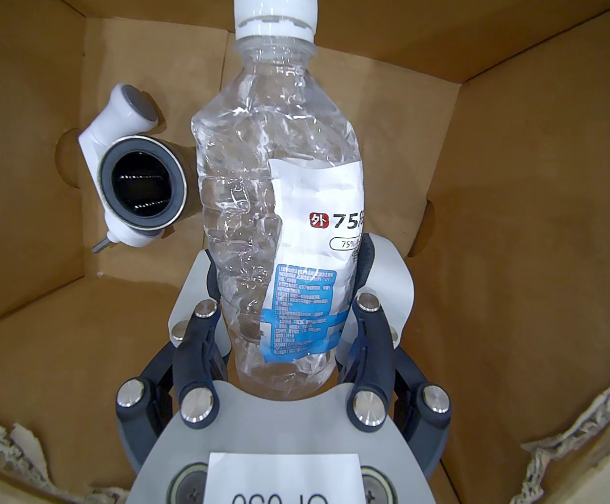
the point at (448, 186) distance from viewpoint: 17 centimeters.
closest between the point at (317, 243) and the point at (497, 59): The point at (317, 243).
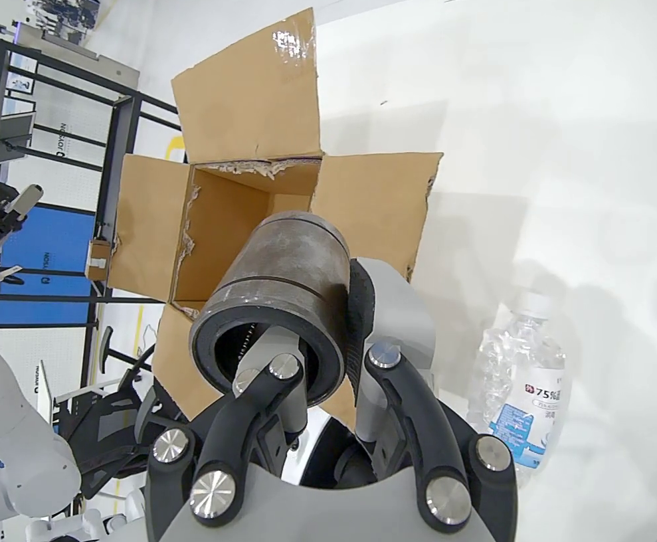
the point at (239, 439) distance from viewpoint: 7 centimeters.
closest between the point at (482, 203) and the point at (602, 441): The point at (602, 441).
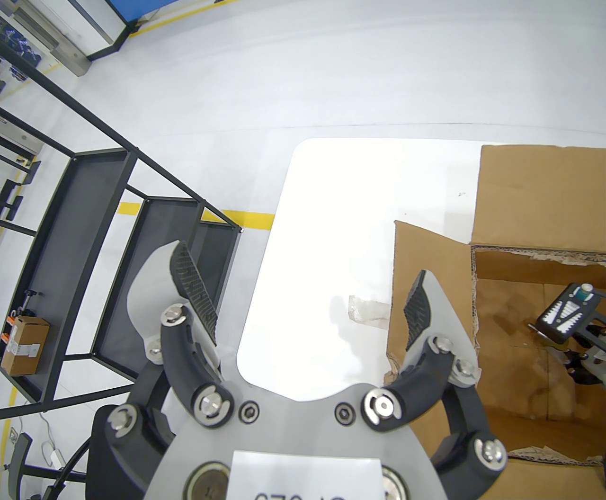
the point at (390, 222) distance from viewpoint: 47 centimeters.
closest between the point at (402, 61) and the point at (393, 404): The point at (393, 404).
